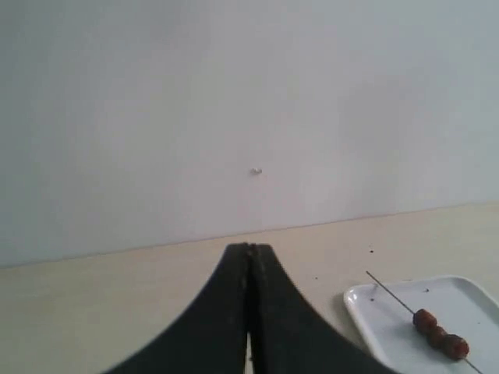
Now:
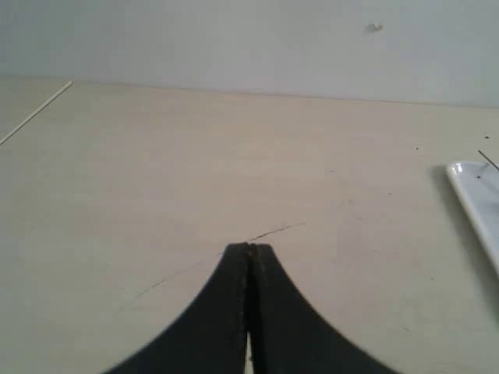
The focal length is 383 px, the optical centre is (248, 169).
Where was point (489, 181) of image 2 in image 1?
[381, 302]
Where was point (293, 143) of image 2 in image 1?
hidden
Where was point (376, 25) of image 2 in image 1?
[257, 169]
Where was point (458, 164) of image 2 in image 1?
[352, 292]
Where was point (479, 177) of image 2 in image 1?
[372, 299]
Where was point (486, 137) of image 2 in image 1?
[371, 251]
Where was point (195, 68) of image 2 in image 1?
[92, 234]
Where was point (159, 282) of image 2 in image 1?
out of view
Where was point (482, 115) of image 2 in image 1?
[364, 227]
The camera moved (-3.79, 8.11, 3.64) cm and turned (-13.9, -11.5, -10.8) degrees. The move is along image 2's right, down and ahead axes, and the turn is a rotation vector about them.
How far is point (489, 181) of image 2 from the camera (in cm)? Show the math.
Same point in image 1: (381, 302)
Lens distortion: small
Without the rotation = (381, 302) rotated by (13.9, 11.5, 10.8) degrees = (443, 241)
Parallax in y = 241 - 181 = 60 px
Pixels from centre = 241 - 169 = 72 px
Depth = (focal length * move down - pixels from centre * move ahead) / parallax = (383 * 8.11 - 72 * 3.64) / 60 = (3106.13 - 262.08) / 60 = 2844.05 / 60 = 47.4 cm
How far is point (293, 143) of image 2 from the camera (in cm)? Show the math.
Same point in image 1: hidden, so can't triangulate
Estimated depth: about 54.8 cm
